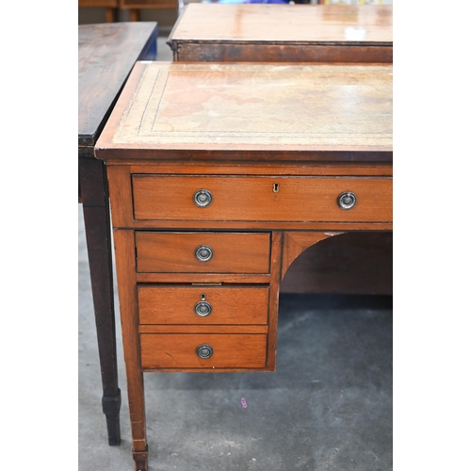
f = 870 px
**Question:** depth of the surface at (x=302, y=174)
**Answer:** 1.72 m.

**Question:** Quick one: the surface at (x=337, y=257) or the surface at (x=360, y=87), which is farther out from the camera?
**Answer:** The surface at (x=337, y=257).

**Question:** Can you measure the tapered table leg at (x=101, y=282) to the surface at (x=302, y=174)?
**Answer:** 0.52 m.

